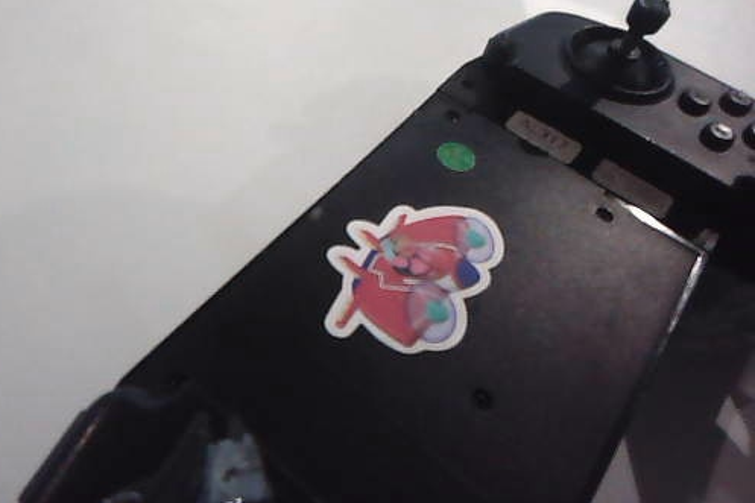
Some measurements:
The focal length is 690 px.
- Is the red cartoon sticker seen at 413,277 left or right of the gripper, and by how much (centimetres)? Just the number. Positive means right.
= 3.9
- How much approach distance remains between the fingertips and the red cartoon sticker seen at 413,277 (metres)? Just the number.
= 0.062
